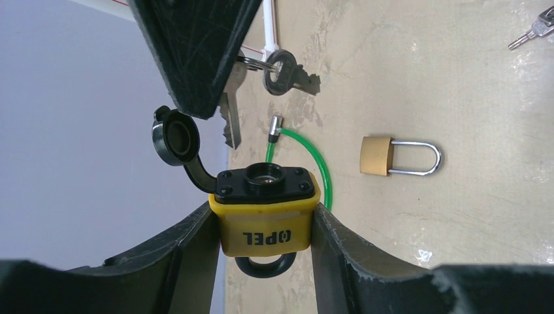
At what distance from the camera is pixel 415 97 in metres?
0.39

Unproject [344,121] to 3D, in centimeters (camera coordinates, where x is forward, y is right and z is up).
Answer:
(47.7, 10.7, 6.5)

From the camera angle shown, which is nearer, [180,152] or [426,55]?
[180,152]

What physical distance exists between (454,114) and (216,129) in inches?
23.45

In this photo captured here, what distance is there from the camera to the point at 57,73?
1.844 ft

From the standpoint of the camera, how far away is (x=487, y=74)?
1.063 feet

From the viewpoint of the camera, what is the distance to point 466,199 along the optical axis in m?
0.34

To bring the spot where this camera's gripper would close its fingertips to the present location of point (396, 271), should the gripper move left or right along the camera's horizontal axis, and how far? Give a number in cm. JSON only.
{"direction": "right", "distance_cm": 3.4}

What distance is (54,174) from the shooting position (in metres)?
0.56

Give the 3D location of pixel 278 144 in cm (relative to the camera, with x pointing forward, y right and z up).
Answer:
(60.7, -0.6, 3.1)

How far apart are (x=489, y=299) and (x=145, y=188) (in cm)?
72.7

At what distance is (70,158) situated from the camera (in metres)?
0.57

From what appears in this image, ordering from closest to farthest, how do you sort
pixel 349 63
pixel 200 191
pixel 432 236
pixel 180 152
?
pixel 180 152
pixel 432 236
pixel 349 63
pixel 200 191

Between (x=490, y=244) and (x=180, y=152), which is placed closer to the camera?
(x=180, y=152)

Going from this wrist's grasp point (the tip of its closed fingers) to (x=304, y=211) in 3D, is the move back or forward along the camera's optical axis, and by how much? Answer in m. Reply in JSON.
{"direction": "back", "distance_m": 0.028}

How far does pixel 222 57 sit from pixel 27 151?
0.64 metres

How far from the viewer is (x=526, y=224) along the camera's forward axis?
0.29 m

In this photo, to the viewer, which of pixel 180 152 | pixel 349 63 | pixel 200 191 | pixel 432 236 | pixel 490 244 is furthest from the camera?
pixel 200 191

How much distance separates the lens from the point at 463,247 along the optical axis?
0.33 m

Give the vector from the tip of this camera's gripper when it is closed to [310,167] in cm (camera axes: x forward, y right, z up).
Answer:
(38.5, 6.3, 1.0)

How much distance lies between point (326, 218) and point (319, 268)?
20mm

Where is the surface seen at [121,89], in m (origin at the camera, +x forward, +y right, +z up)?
(0.636, -0.366, 0.160)

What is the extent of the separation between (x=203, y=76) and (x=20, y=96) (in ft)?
2.11

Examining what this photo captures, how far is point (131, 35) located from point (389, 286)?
77.6cm

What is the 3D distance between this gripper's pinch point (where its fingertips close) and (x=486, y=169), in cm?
29.9

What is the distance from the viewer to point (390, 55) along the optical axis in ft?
1.38

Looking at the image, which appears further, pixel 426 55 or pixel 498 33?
pixel 426 55
